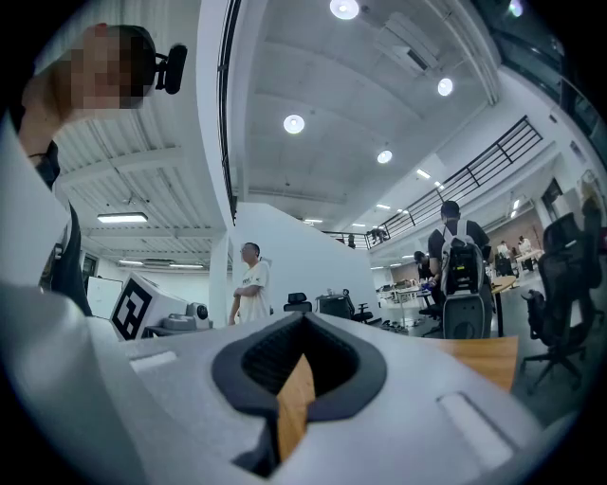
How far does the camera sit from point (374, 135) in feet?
14.284

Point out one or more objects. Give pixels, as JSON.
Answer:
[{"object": "white shirt", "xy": [250, 280]}]

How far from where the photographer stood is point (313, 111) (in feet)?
11.836

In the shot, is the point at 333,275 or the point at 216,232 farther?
the point at 333,275

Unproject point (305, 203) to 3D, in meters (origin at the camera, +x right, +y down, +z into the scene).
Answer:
(0.046, -2.185, 7.967)

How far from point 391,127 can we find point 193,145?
6.071m

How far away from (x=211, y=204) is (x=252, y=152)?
428.8 centimetres

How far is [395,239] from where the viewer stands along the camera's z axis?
17.404 feet

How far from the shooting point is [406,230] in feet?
15.928

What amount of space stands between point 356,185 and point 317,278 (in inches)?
217.44

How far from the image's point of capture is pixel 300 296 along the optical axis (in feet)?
8.279

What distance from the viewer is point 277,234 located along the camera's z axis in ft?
11.907

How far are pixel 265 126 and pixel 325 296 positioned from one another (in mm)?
5451

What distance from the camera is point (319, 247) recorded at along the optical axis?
395.5 centimetres

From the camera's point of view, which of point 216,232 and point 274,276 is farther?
point 274,276

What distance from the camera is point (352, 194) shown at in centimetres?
751.5

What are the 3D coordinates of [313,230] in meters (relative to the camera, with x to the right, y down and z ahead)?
(0.244, -0.315, 4.126)

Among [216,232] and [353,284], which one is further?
[353,284]
